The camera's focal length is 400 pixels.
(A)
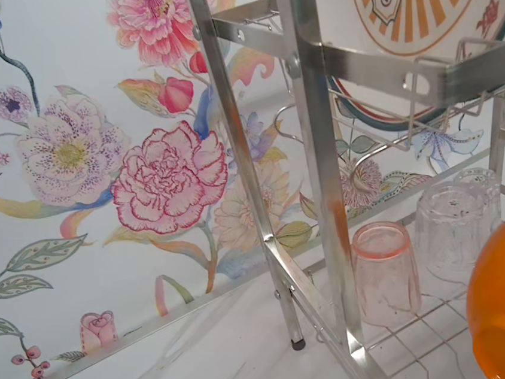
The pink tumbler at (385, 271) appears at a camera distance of 35.9 cm.
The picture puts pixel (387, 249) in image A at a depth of 36.4 cm.
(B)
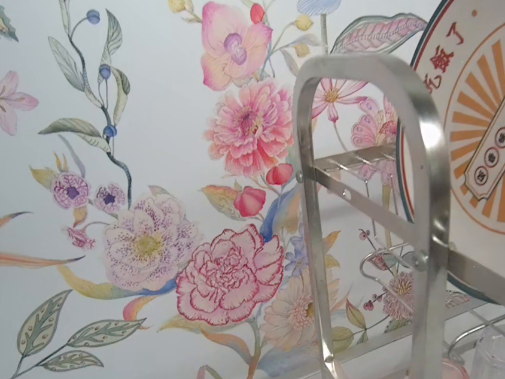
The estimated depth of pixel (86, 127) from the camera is 47.1 cm.
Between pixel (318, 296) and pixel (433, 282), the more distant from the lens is pixel (318, 296).
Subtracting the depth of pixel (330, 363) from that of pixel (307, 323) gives 23.4 cm.
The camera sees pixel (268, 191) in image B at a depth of 55.2 cm.
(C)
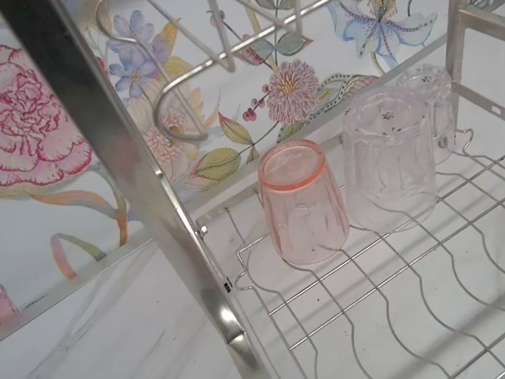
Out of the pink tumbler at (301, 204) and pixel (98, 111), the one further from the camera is the pink tumbler at (301, 204).
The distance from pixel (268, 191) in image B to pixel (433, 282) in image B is 37.8 cm.
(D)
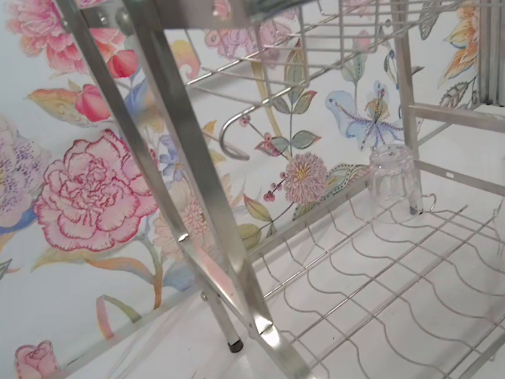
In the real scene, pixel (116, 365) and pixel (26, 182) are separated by 22.3 cm, point to point.
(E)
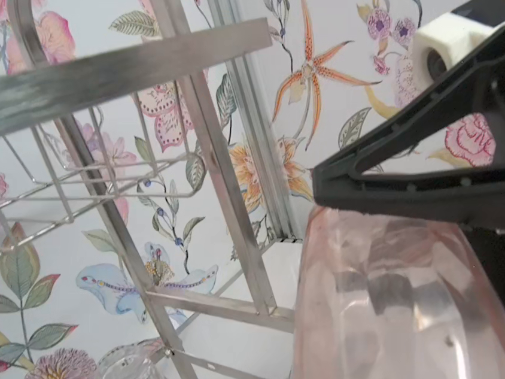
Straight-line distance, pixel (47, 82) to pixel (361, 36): 57.6 cm.
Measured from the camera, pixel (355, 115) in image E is 67.3 cm away.
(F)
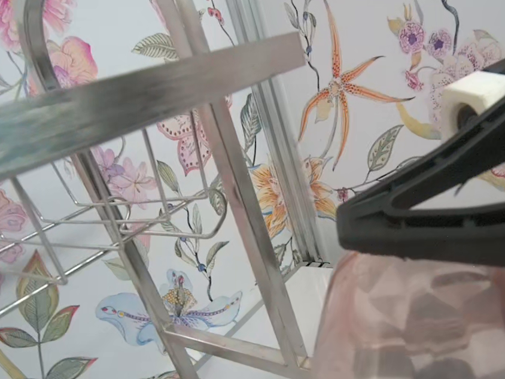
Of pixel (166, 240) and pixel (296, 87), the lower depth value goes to pixel (166, 240).
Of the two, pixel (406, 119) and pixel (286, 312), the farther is pixel (406, 119).
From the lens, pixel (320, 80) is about 67.5 cm away.
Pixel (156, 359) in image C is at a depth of 38.9 cm.
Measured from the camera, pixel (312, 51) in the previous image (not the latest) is 68.3 cm away.
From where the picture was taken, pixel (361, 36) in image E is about 62.3 cm away.
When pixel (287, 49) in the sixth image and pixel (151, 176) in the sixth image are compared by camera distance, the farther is pixel (151, 176) in the sixth image.
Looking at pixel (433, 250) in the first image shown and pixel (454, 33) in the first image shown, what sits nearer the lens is pixel (454, 33) in the first image shown.
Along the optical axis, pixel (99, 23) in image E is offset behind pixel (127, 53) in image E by 46.2 cm.
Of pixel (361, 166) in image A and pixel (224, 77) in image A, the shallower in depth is pixel (224, 77) in image A.
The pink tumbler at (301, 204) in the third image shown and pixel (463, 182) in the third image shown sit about 22.5 cm from each other.
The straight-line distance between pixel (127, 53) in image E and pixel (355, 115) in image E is 57.5 cm.
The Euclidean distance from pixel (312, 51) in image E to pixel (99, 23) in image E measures 31.2 cm.
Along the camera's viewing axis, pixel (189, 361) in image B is 56.4 cm out.
